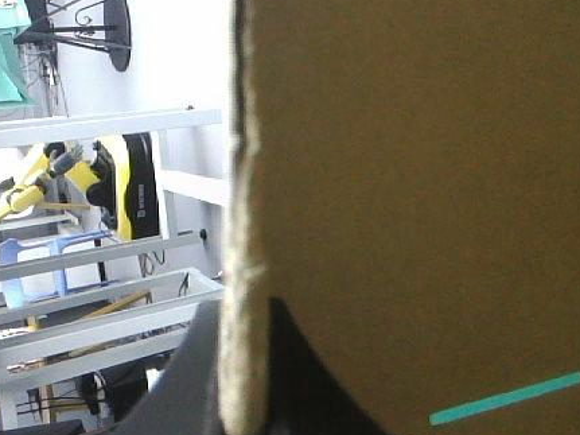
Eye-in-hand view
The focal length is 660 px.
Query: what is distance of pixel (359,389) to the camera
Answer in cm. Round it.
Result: 15
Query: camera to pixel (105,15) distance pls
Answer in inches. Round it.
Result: 132
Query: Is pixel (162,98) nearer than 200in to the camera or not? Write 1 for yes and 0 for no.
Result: 1
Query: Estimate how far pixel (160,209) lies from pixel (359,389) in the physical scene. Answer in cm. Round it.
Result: 277
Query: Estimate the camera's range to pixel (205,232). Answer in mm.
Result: 2803
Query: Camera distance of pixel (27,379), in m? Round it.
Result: 1.82
